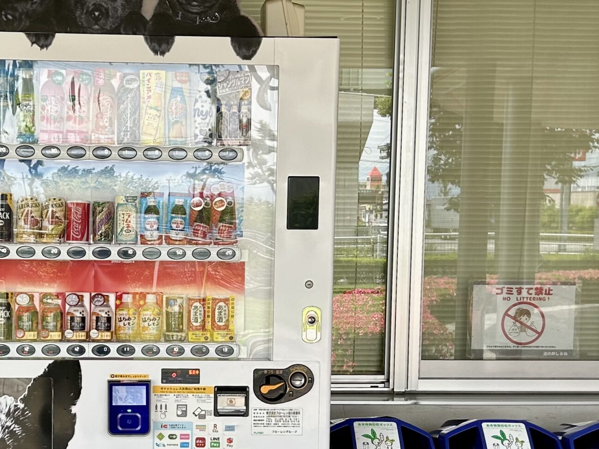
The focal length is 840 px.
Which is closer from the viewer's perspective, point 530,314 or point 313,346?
point 313,346

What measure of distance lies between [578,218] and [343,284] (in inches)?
43.8

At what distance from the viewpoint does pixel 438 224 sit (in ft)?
12.8

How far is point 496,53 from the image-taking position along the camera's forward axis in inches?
156

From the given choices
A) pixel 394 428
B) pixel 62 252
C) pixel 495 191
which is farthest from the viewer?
pixel 495 191

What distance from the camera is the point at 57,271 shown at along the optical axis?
2744mm

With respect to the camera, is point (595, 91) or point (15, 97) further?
point (595, 91)

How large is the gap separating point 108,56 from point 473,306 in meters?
2.06

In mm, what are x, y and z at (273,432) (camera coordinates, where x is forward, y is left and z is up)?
(2784, 88, -697)

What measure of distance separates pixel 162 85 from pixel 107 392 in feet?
3.38

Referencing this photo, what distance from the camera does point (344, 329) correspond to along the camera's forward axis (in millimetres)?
3830

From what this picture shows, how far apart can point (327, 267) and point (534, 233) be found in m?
1.51

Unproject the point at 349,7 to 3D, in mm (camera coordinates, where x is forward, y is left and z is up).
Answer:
(3863, -210, 949)

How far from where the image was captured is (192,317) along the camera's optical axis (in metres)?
2.80

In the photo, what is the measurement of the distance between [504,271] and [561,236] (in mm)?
304

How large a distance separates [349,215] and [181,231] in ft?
3.98

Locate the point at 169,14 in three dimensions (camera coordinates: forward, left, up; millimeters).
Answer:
(2811, 433, 688)

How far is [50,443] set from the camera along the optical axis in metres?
2.65

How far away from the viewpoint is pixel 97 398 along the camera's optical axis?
268 cm

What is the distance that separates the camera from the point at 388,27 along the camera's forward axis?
153 inches

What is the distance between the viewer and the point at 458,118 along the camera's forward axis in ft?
12.9

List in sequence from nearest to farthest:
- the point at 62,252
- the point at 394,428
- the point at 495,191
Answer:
the point at 62,252, the point at 394,428, the point at 495,191
